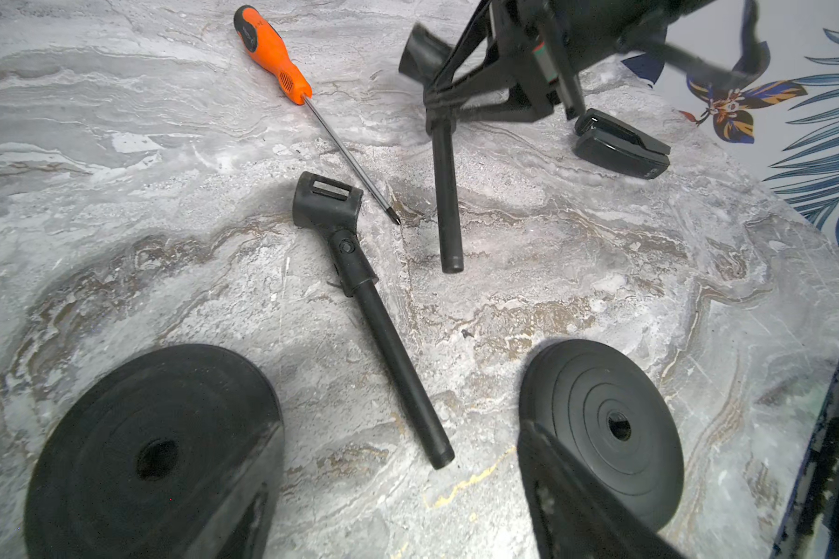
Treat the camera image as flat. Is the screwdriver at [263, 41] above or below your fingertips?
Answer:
The screwdriver at [263, 41] appears above the fingertips in the camera image.
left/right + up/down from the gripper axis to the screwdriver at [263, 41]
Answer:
You'd move 0.129 m to the left and 0.129 m up.
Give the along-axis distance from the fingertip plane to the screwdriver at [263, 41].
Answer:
0.280 m ahead.
